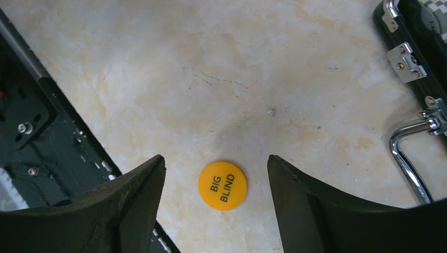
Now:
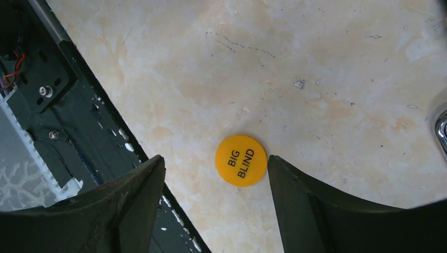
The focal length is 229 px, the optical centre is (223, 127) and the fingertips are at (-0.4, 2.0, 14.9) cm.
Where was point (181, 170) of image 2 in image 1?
[165, 198]
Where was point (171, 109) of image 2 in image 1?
[153, 140]
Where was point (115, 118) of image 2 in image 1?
[98, 151]
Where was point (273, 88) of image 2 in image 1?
[248, 116]
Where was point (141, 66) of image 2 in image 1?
[122, 99]
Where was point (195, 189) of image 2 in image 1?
[180, 216]
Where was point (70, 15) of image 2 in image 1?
[50, 53]
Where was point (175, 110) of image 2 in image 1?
[157, 141]
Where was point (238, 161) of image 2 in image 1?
[220, 186]
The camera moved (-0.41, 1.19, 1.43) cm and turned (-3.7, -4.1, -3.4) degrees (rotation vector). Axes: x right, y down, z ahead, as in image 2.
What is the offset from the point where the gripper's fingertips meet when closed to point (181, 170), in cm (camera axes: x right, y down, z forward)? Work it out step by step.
In image 1: (165, 198)
Lens distortion: small
With the camera's turn undone = (165, 198) rotated by (3.7, 4.1, 3.4) degrees = (179, 178)
Disparity in y = 178 - 170 = 8 px, too small to triangulate
Depth: about 23.1 cm
Right of the camera = (x - centre x) * depth / focal length = (181 - 223) * 23.1 / 229 = -4.2 cm
Down from the camera = (y - centre y) * depth / focal length = (170 - 127) * 23.1 / 229 = 4.3 cm
From the fingertips = (right, down, depth) - fingertips = (-4.2, 4.3, 23.1) - (-0.4, 2.0, 14.9) = (-3.8, 2.3, 8.2) cm
Between the fingers? no
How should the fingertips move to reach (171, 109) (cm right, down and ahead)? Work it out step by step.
In image 1: (153, 140)
Lens distortion: small
With the camera's turn undone = (153, 140) rotated by (3.7, 4.1, 3.4) degrees = (170, 121)
Disparity in y = 121 - 109 = 12 px
Pixels from centre = 121 - 127 = -6 px
Depth = (focal length * move down - pixels from centre * move ahead) / disparity = (229 * 1.19 - (-6) * 1.43) / 12 = (272.51 - (-8.58)) / 12 = 281.09 / 12 = 23.4 cm
Right of the camera = (x - centre x) * depth / focal length = (171 - 223) * 23.4 / 229 = -5.3 cm
Down from the camera = (y - centre y) * depth / focal length = (109 - 127) * 23.4 / 229 = -1.8 cm
From the fingertips = (right, down, depth) - fingertips = (-5.3, -1.8, 23.4) - (-0.4, 2.0, 14.9) = (-4.9, -3.8, 8.5) cm
Between the fingers? no
